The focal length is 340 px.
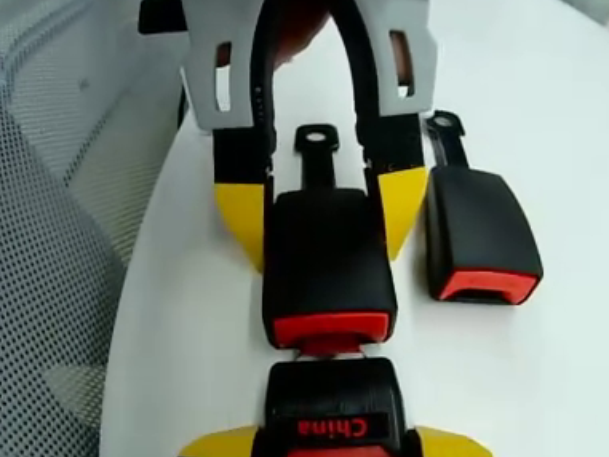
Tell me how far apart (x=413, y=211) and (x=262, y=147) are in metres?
0.07

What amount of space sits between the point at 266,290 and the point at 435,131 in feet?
0.54

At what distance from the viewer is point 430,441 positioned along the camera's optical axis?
0.08 m

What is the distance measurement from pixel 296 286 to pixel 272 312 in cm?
1.4

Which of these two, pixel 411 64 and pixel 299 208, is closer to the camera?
pixel 411 64

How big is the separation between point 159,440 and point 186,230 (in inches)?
4.48

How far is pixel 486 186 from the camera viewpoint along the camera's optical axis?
0.16 metres

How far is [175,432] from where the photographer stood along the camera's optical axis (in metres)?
0.12

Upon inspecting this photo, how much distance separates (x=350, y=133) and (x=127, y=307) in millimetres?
180

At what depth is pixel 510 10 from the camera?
20.65 inches

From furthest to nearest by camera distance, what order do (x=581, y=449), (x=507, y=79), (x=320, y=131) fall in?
(x=507, y=79) → (x=320, y=131) → (x=581, y=449)

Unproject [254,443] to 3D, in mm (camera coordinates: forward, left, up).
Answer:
(84, 15, -62)

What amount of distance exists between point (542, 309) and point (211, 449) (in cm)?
16.8

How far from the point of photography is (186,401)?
130 mm

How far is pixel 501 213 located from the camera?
0.15m

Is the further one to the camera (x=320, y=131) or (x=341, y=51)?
(x=341, y=51)

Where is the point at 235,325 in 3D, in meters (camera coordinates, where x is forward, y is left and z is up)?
(0.152, 0.032, -0.045)

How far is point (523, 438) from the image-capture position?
0.351 ft

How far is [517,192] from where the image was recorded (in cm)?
19.3

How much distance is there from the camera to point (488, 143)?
225 millimetres

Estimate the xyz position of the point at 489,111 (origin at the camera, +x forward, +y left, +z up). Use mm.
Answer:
(252, -158, 107)

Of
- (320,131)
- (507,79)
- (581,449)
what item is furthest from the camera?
(507,79)
